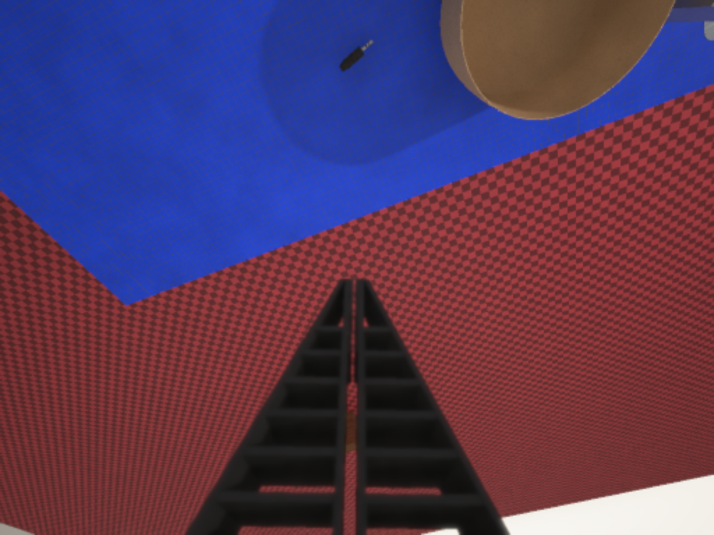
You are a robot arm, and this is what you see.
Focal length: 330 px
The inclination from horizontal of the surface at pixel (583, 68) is 84°.
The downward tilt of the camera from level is 55°.
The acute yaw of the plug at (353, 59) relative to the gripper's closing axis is 38°.
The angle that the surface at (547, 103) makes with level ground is 86°.
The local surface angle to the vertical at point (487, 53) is 90°.
